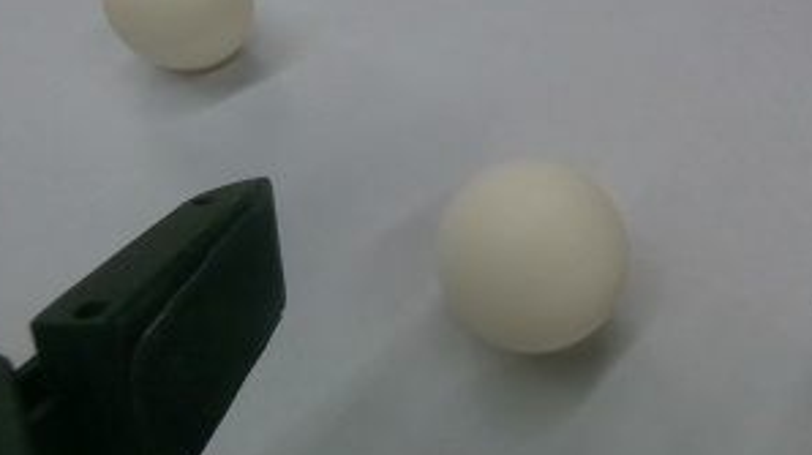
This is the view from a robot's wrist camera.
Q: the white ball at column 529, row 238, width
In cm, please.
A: approx. 3.6 centimetres
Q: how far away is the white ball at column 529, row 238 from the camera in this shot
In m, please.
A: approx. 0.107 metres
